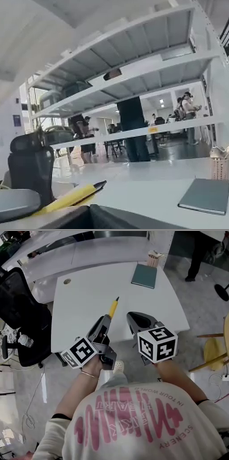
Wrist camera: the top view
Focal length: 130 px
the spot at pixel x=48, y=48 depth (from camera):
220.1 cm
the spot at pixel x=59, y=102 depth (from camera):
128.9 cm
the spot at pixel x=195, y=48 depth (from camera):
137.9 cm
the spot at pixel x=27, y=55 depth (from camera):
231.0 cm
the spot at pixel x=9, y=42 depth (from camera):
179.3 cm
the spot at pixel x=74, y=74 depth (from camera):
164.2 cm
